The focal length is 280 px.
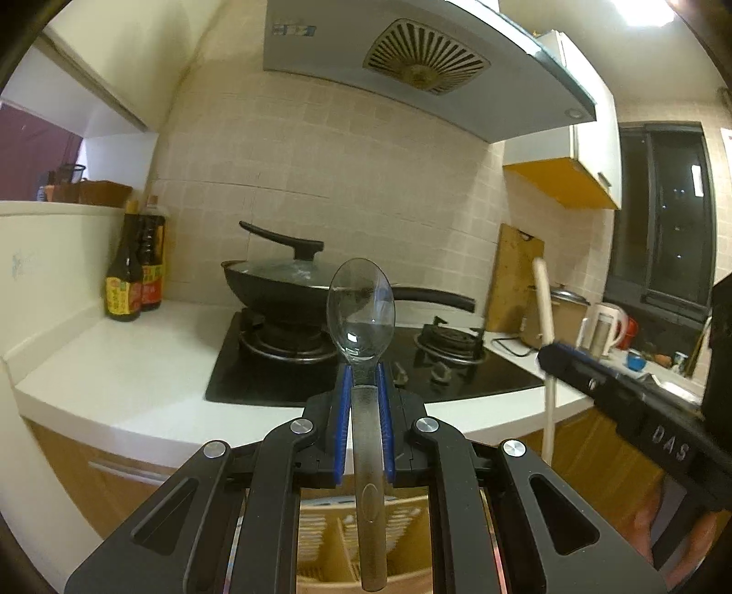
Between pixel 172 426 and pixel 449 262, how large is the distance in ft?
3.141

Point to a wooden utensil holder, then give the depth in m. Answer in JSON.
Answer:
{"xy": [403, 538], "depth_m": 0.213}

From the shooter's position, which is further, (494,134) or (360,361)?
(494,134)

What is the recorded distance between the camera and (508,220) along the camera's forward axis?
1039 mm

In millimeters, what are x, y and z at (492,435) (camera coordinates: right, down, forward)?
(213, 222, 400)

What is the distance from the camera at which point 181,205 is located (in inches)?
25.83

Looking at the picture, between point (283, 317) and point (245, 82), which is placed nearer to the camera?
point (283, 317)

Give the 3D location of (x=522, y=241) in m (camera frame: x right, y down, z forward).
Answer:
(0.682, -0.267, 1.066)

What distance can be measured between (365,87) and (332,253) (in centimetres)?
57.8

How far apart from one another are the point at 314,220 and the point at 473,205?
596 mm

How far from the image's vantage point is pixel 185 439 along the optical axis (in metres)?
0.240

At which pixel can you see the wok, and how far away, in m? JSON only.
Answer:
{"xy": [279, 287], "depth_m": 0.421}

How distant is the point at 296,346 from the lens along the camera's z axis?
1.725 ft

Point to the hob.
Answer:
(411,387)

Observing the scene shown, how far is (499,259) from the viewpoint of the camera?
1.032m

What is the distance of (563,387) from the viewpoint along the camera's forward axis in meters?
0.578

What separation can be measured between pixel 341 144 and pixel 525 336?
36.55 inches

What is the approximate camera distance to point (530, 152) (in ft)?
2.691

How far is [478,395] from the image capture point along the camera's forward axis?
1.609ft

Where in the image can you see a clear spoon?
[361,315]
